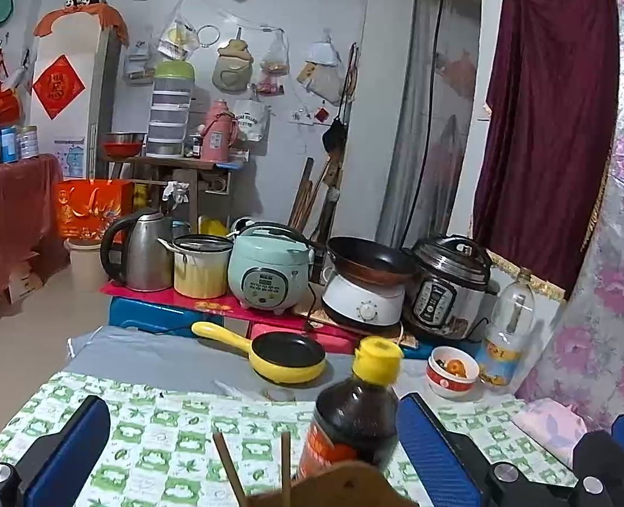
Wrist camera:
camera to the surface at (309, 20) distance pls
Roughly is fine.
205 cm

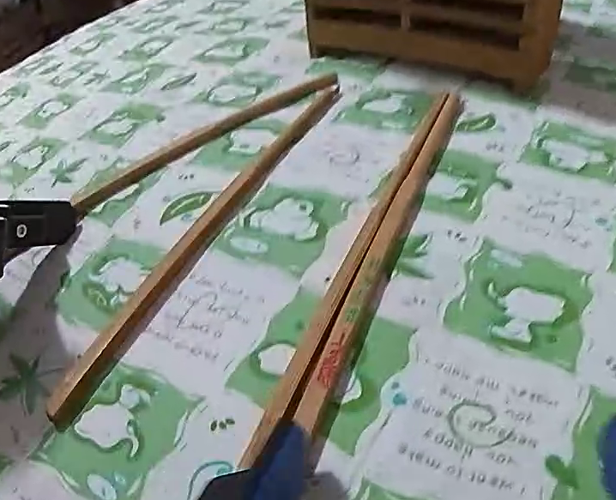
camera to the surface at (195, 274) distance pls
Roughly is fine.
19 cm

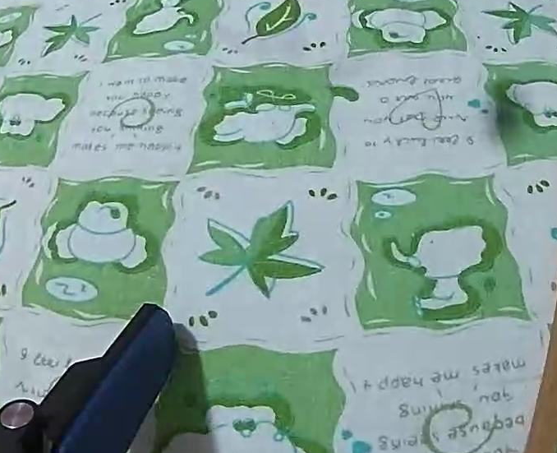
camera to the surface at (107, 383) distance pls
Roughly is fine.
9 cm

